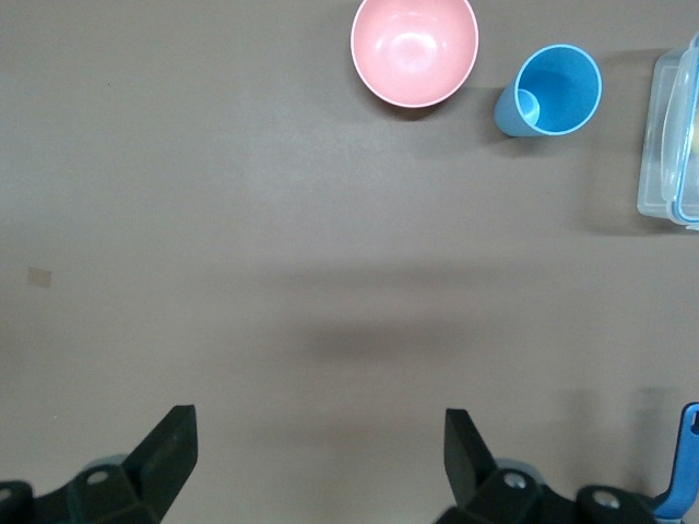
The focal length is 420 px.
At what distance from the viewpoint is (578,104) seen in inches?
17.00

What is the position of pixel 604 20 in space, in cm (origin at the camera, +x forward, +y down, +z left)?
(49.0, -28.5, -29.5)

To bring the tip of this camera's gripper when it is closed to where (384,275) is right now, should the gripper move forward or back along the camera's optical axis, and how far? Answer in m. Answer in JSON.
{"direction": "forward", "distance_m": 0.374}

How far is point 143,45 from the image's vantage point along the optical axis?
0.499 m

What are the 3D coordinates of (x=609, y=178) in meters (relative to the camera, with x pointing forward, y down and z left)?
(0.517, -0.105, -0.318)

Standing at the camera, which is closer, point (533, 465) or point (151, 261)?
point (151, 261)

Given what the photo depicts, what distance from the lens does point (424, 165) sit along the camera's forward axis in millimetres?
517

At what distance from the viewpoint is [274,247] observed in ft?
1.753

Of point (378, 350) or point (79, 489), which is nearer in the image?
point (79, 489)

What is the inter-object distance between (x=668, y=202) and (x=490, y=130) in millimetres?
208

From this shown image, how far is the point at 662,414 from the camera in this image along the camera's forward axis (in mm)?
563

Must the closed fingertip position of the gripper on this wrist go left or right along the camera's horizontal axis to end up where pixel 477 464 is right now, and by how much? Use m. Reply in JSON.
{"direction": "right", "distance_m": 0.045}

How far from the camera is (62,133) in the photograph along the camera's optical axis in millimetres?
516

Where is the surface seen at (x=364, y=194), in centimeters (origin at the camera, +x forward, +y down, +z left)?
(52.3, -8.5, -1.5)

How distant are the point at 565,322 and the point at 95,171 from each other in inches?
24.66

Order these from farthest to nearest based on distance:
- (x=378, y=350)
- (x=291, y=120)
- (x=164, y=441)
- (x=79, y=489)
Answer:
(x=378, y=350) → (x=291, y=120) → (x=164, y=441) → (x=79, y=489)

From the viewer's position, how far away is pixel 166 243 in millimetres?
535

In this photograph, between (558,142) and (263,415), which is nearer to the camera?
(558,142)

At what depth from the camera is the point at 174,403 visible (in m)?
0.568

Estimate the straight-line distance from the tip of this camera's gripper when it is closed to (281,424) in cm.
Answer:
44.5

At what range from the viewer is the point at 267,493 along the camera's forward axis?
0.587 metres

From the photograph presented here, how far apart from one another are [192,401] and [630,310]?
23.21 inches

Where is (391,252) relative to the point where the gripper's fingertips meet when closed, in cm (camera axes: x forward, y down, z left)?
(37.0, -7.4, -6.0)

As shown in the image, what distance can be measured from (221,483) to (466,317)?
0.409 m

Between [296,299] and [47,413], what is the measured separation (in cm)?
38.1

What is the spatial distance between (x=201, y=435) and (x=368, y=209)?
1.250ft

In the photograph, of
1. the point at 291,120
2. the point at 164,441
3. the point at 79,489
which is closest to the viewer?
the point at 79,489
